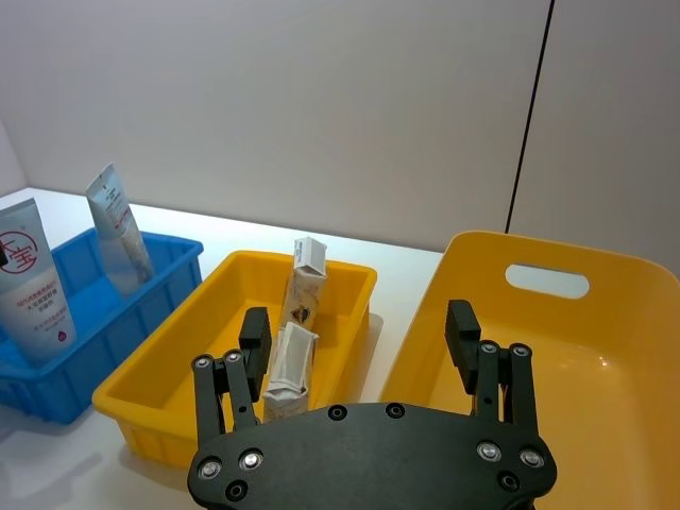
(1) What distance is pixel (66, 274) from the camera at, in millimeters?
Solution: roughly 492 millimeters
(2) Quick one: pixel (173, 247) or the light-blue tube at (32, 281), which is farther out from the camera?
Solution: pixel (173, 247)
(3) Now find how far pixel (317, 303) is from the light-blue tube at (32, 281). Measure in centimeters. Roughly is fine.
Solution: roughly 26 centimeters
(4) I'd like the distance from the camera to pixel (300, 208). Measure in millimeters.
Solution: roughly 685 millimeters
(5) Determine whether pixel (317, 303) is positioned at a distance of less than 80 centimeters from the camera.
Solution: yes
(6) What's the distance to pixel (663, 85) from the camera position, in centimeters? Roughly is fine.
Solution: roughly 45 centimeters
